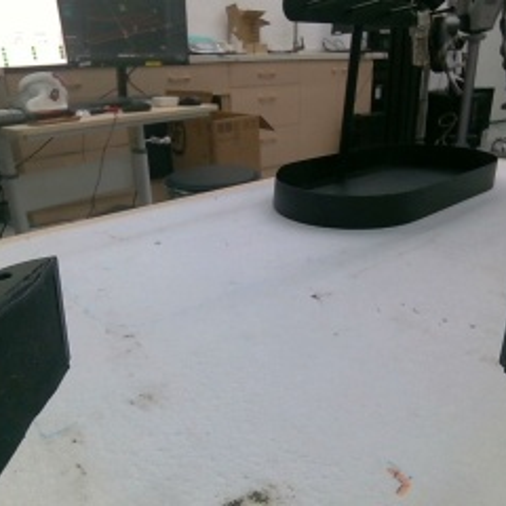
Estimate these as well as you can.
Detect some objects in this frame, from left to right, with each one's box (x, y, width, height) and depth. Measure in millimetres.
1. computer monitor: [59, 0, 131, 67], 1701 mm
2. computer keyboard: [70, 97, 82, 17], 1699 mm
3. wooden drawer cabinet: [131, 63, 97, 32], 2589 mm
4. black round stool: [164, 164, 95, 34], 1415 mm
5. cardboard box: [171, 112, 101, 59], 2313 mm
6. cardboard box: [226, 4, 44, 51], 3047 mm
7. wooden drawer cabinet: [228, 61, 73, 28], 2731 mm
8. wooden drawer cabinet: [230, 84, 71, 42], 2968 mm
9. wooden drawer cabinet: [259, 124, 45, 53], 3057 mm
10. black oval tray: [274, 145, 224, 85], 527 mm
11. wooden drawer cabinet: [301, 61, 72, 97], 3169 mm

